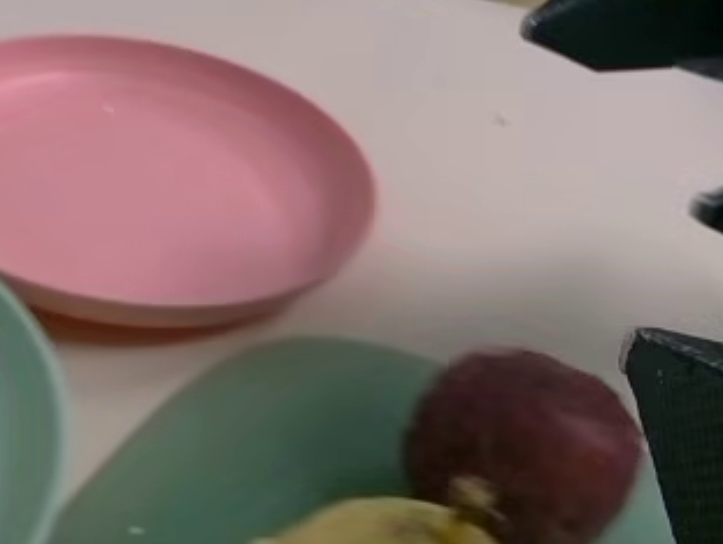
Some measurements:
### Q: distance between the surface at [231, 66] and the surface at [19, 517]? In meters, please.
0.263

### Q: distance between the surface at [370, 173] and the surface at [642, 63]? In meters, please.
0.130

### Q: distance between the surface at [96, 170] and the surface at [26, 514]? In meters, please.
0.182

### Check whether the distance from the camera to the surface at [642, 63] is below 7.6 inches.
No

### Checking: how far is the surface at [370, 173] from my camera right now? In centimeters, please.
37.3

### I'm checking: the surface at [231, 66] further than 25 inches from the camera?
No

